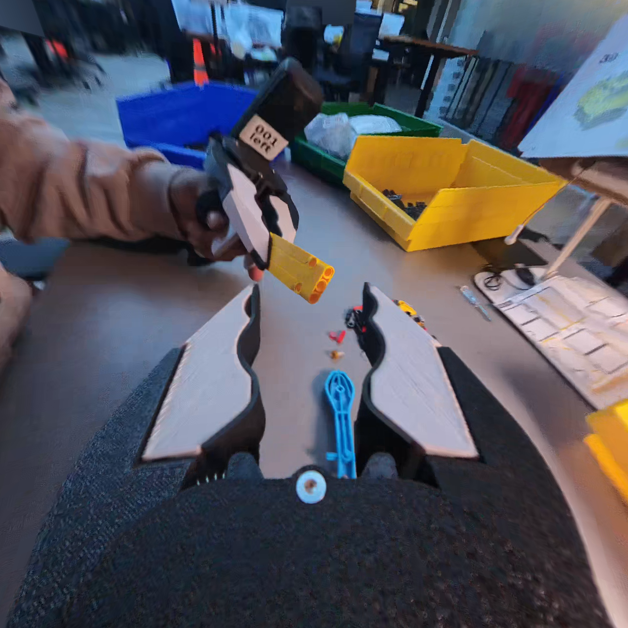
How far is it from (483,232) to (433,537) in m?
0.511

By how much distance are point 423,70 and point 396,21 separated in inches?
55.74

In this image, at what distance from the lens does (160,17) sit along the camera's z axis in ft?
7.127

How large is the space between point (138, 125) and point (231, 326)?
55.2cm

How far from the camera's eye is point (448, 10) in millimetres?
4514

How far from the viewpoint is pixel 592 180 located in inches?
10.15

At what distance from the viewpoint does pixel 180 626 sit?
1.46 inches

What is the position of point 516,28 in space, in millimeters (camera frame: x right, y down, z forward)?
(2741, -3852, 3624)

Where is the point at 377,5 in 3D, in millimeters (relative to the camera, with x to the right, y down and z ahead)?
(991, -4793, 4169)

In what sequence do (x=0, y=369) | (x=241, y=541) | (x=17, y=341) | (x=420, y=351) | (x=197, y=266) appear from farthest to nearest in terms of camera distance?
(x=197, y=266) → (x=17, y=341) → (x=0, y=369) → (x=420, y=351) → (x=241, y=541)

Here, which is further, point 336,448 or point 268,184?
point 268,184

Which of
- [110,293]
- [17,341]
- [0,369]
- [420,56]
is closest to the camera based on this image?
[0,369]

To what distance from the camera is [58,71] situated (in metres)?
3.361

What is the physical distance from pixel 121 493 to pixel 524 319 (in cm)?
40.8

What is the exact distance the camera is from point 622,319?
12.99 inches

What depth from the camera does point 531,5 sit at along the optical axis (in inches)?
135.23

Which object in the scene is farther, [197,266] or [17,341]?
[197,266]

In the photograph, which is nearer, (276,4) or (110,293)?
(110,293)

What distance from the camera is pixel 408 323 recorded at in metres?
0.104

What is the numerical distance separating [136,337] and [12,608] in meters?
0.170

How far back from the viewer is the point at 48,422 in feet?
0.631

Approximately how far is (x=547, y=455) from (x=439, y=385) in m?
0.240

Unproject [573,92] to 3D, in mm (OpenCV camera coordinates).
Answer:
(268, -229, 277)
